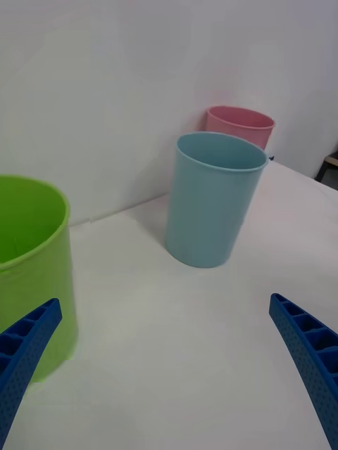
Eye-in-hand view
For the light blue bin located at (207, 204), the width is 5.7 in.
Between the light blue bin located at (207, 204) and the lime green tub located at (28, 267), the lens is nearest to the lime green tub.
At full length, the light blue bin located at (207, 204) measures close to 10.6 in.
